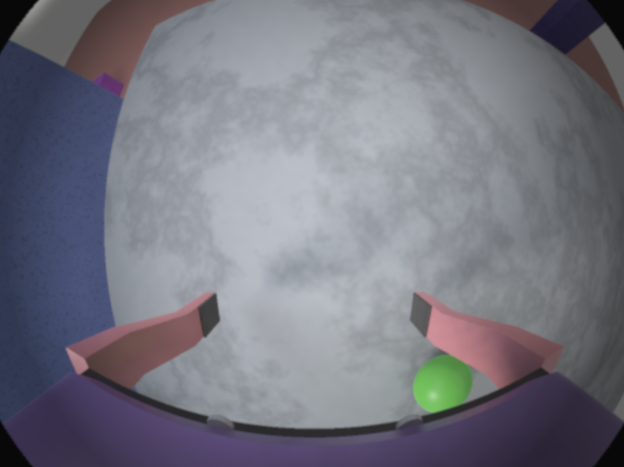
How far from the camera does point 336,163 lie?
0.133 metres

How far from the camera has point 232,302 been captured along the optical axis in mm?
142

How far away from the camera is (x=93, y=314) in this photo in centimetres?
26.1

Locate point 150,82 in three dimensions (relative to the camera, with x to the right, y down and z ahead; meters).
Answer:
(-0.161, -0.152, 0.149)

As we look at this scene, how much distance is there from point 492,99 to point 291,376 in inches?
10.53

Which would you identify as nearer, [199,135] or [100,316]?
[199,135]

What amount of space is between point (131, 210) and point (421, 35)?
11.41 inches

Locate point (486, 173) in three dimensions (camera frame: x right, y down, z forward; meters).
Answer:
(0.122, -0.043, 0.122)

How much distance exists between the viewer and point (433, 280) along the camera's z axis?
128mm

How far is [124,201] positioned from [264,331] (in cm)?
16.6

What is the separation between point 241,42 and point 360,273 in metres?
0.209

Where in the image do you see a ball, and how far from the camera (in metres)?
(442, 383), 0.095 metres

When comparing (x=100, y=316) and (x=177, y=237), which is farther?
(x=100, y=316)

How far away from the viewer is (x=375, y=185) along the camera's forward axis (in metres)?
0.131

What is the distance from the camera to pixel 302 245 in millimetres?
136

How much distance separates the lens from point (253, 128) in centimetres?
13.8

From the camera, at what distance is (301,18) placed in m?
0.132
